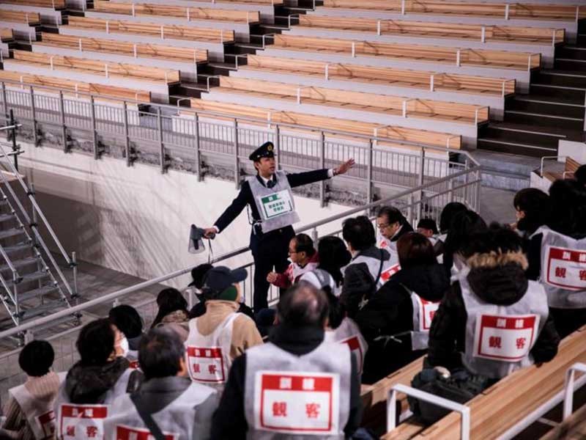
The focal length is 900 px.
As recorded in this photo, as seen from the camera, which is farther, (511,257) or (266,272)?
(266,272)

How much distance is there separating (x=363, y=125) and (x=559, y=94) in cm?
239

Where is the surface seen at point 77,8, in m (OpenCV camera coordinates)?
(-4.09, -4.01, 17.14)

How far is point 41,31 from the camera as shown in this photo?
1691cm

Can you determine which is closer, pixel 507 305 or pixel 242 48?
pixel 507 305

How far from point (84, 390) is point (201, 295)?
1275mm

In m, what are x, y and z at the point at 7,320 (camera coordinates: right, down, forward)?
(-3.55, 1.25, 11.25)

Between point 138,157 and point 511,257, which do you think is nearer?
point 511,257

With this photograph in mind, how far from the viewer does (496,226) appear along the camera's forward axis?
14.1 feet

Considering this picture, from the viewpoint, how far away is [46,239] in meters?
13.7

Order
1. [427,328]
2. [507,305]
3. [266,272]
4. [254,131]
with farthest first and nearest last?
[254,131] > [266,272] > [427,328] > [507,305]

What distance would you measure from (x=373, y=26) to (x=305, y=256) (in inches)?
311

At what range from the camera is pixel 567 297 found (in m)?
4.55

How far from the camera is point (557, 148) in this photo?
1008 centimetres

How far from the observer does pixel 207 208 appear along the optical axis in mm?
11203

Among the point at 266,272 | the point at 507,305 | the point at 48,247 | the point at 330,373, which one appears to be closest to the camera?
the point at 330,373

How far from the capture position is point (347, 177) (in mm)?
9820

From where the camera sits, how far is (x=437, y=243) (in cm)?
555

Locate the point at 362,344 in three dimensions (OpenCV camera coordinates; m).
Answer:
(0.30, 0.53, 3.89)

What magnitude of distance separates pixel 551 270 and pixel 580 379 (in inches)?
27.5

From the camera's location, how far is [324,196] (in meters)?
10.0

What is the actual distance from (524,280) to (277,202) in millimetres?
3500

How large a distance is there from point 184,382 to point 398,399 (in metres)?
1.29
